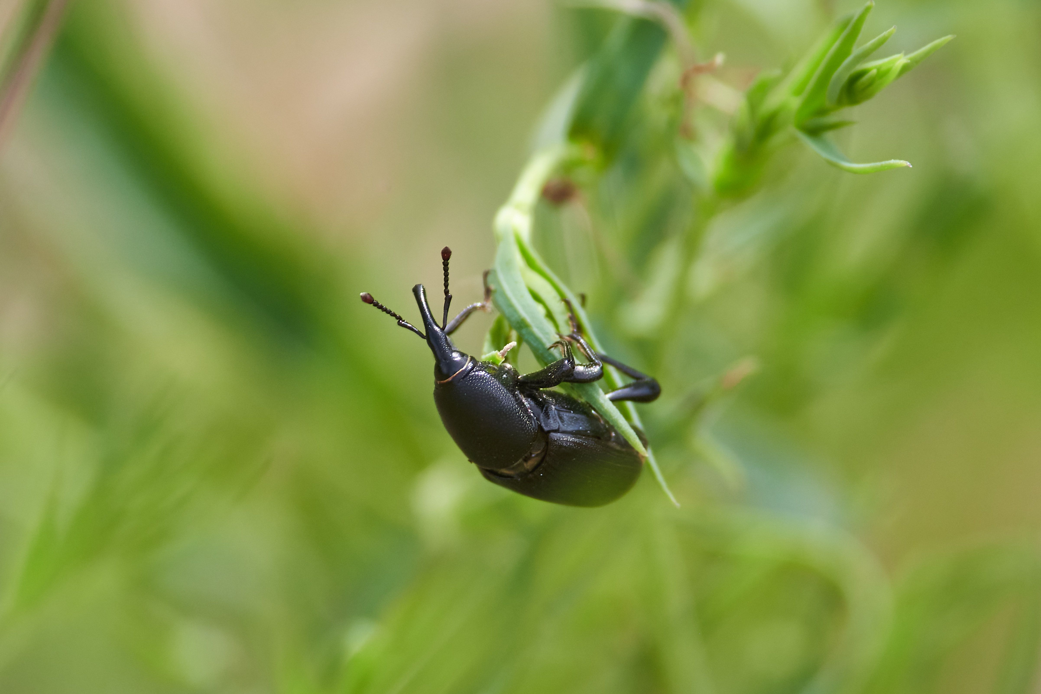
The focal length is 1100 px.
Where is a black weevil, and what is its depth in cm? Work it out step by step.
Pixel: (530, 413)
Endpoints: (361, 294), (630, 486)
Span in pixels = sqrt((630 - 361)^2 + (486 - 294)^2) = 330 px
True span ≈ 1.6 cm
Distance = focal length * true span / span in pixels = 1100 * 1.6 / 330 = 5.3 cm
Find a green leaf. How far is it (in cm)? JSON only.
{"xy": [841, 158], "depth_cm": 4.2}
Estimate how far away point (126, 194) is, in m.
0.07
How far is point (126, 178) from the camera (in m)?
0.07
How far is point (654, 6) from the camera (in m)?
0.05
